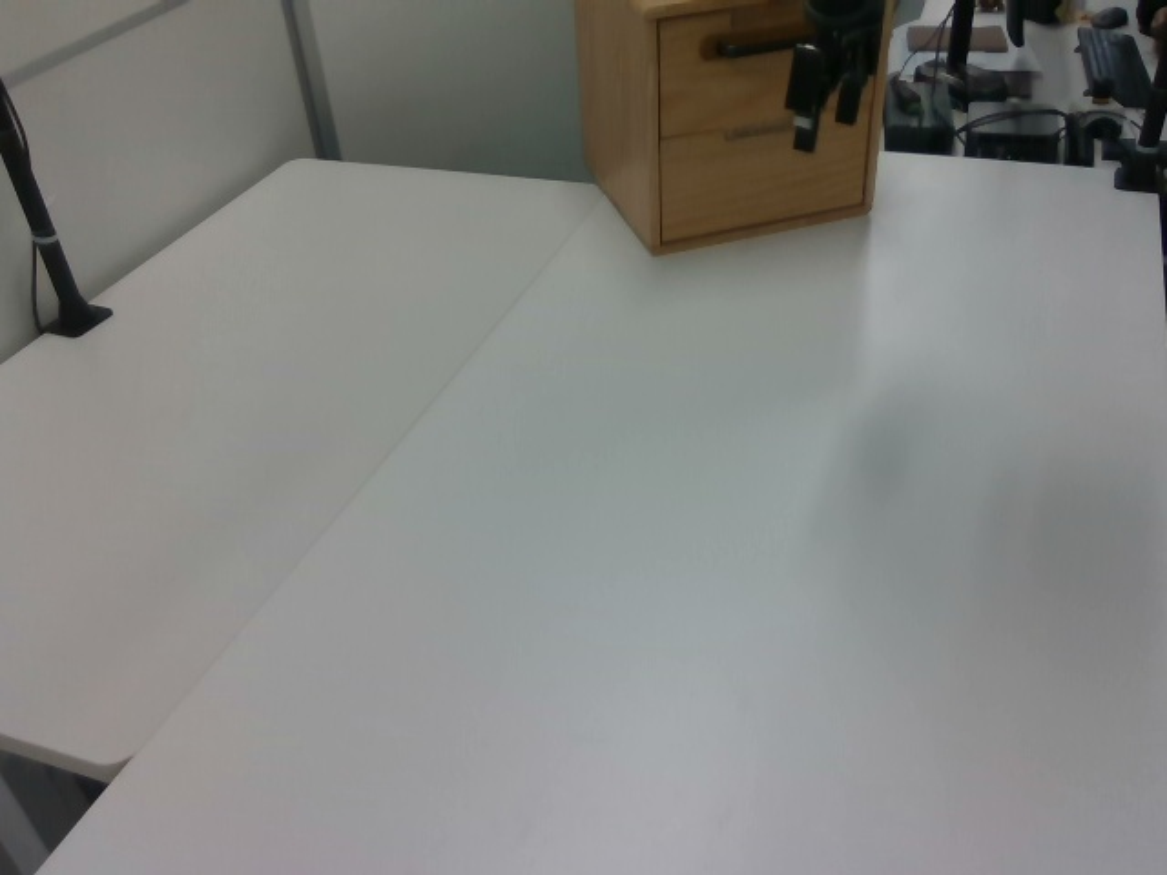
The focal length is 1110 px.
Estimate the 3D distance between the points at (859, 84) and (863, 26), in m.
0.104
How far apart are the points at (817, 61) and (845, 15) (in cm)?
4.9
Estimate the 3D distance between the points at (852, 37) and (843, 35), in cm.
2.5
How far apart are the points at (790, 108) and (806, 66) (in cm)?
4.3
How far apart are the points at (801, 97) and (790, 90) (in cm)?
2.5
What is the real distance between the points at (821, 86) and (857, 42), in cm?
6.5
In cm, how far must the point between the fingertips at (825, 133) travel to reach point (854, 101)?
5.0
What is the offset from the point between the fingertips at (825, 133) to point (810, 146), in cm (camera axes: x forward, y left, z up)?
-3.9, 2.3, -2.3
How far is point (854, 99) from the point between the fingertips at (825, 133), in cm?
5.1
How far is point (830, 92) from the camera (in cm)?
107.5
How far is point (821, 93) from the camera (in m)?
1.074
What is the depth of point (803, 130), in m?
1.093
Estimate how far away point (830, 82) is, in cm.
107.2
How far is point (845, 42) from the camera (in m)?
1.071
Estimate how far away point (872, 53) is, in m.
1.134
